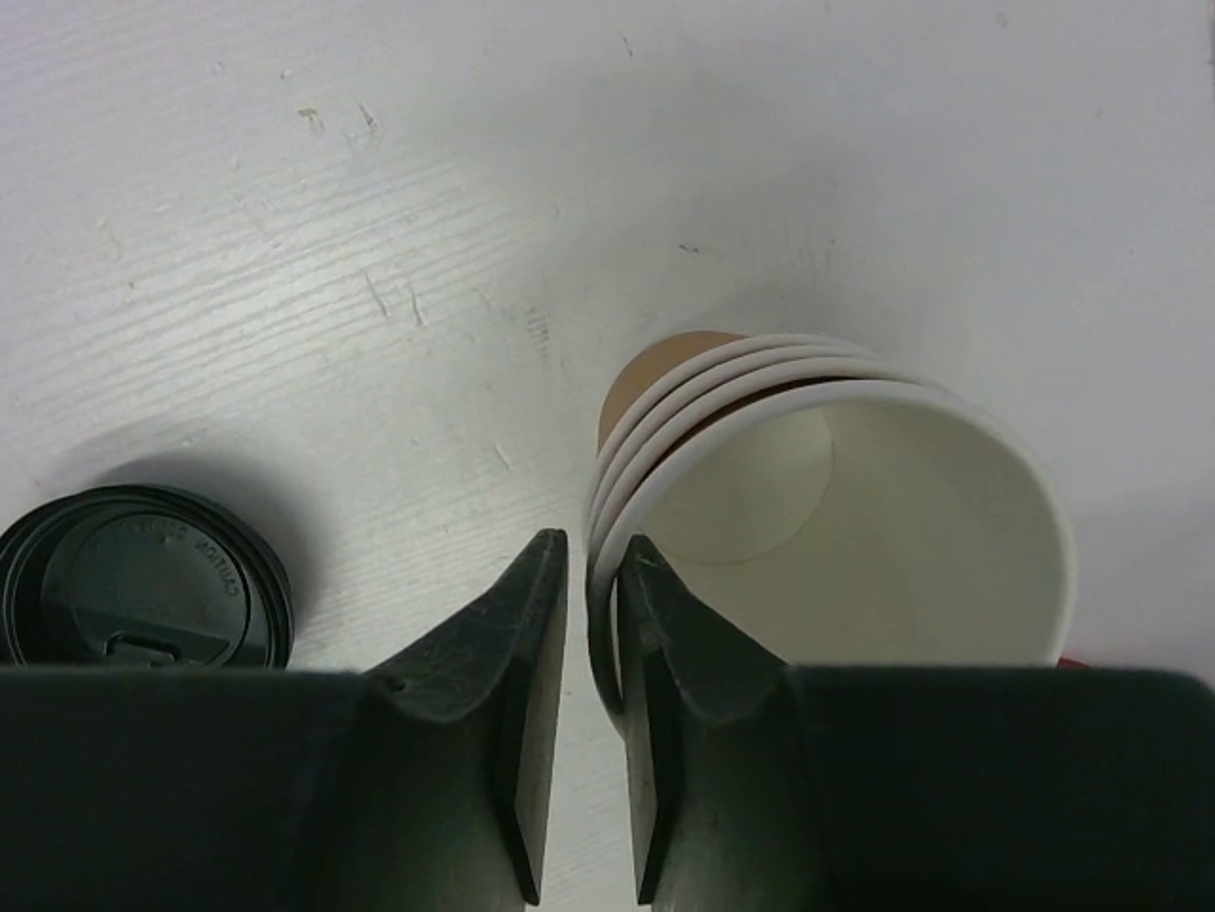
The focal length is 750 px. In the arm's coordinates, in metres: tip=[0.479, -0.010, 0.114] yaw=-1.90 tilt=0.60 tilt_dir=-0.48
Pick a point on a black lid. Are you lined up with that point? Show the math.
Black lid: at (124, 574)
Where the gripper would land, going straight down: (588, 547)
Offset right in the image ≈ -0.139 m
Offset up in the image ≈ -0.044 m
Image right, in the arm's axes = (cos(yaw), sin(yaw)) = (cos(-1.90), sin(-1.90)) = (-0.323, -0.946)
Image up, in the arm's axes = (-sin(yaw), cos(yaw)) = (0.946, -0.323)
Move = offset right · image right + offset up · image up = -0.139 · (-0.323, -0.946) + (-0.044) · (0.946, -0.323) = (0.003, 0.146) m
Target = tip + move = (0.479, -0.010) + (0.003, 0.146) = (0.482, 0.136) m
Length of the move = √(0.003² + 0.146²) = 0.146 m
Lined up (within 0.02 m)? 0.146 ≥ 0.02, so no
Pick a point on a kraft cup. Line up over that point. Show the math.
Kraft cup: at (859, 521)
Where the gripper would land, going straight down: (588, 547)
Offset right in the image ≈ 0.073 m
Offset up in the image ≈ -0.011 m, ignoring height (the point only appears above the landing spot because of the viewpoint)
Image right, in the arm's axes = (cos(yaw), sin(yaw)) = (cos(-1.90), sin(-1.90)) = (-0.323, -0.946)
Image up, in the arm's axes = (-sin(yaw), cos(yaw)) = (0.946, -0.323)
Move = offset right · image right + offset up · image up = 0.073 · (-0.323, -0.946) + (-0.011) · (0.946, -0.323) = (-0.034, -0.066) m
Target = tip + move = (0.479, -0.010) + (-0.034, -0.066) = (0.445, -0.076) m
Length of the move = √((-0.034)² + (-0.066)²) = 0.074 m
Lined up before moving (within 0.02 m)? 0.074 ≥ 0.02, so no
